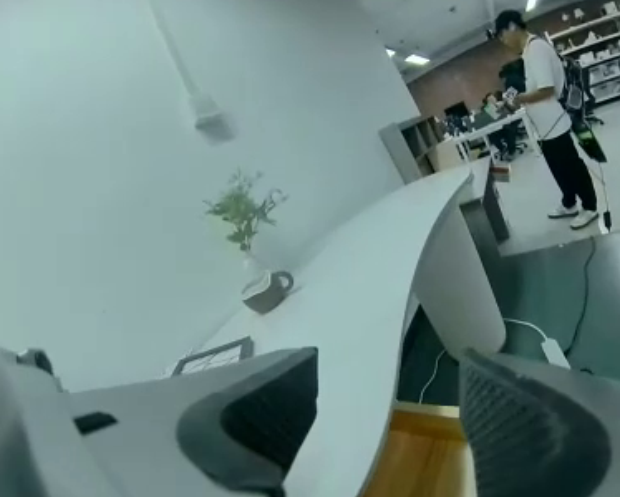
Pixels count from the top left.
As for the spot at <272, 302> and the spot at <370, 70>, the farther away is the spot at <370, 70>.
The spot at <353, 53> is at a depth of 142 cm.
The distance between the camera and the spot at <387, 246> comes out to 52 cm.
The photo places the spot at <244, 28> at a depth of 91 cm.
The distance from the camera to the spot at <552, 164> is 120 cm.
From the viewpoint of this photo, the spot at <287, 98> is 100 cm away.
